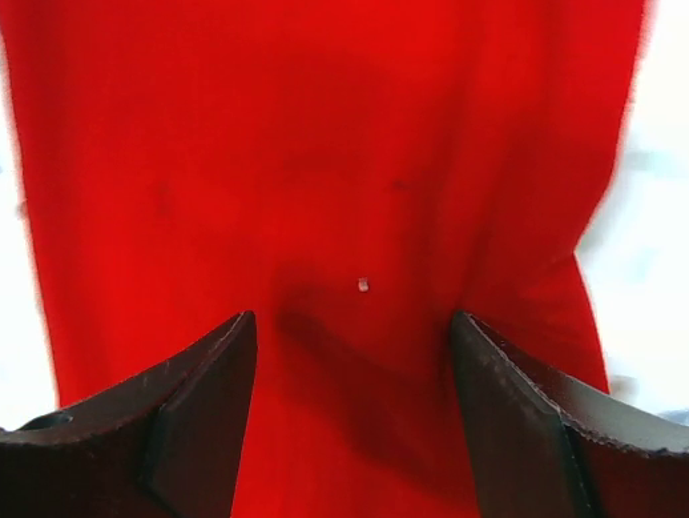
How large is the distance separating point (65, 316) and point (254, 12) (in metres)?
0.13

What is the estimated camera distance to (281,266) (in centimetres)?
16.0

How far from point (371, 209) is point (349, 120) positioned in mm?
25

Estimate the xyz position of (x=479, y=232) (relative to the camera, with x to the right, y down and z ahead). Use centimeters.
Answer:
(3.6, -0.7, 13.7)

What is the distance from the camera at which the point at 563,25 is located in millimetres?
123

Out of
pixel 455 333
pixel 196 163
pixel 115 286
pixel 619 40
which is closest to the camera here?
pixel 619 40

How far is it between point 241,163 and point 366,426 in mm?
88

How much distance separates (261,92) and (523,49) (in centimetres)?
7.2

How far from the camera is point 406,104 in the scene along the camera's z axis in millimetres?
137

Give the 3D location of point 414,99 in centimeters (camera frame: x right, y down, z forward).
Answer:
(1.8, -4.2, 13.6)

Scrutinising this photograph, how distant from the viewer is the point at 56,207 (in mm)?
187

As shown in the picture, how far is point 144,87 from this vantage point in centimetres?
16.7

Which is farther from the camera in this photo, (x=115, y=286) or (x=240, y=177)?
(x=115, y=286)

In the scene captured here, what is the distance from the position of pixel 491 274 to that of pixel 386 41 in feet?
0.22

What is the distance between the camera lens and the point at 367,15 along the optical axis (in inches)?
5.36

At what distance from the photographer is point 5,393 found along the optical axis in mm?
224

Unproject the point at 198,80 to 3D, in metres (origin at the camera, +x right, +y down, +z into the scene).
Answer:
(-0.044, -0.054, 0.159)

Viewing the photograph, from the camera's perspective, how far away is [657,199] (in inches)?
4.97

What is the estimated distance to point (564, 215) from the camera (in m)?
0.13

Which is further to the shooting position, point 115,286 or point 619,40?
point 115,286

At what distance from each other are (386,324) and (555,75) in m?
0.08

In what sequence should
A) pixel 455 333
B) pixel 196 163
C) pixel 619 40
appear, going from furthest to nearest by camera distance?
pixel 196 163 > pixel 455 333 > pixel 619 40

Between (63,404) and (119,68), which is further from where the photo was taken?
(63,404)
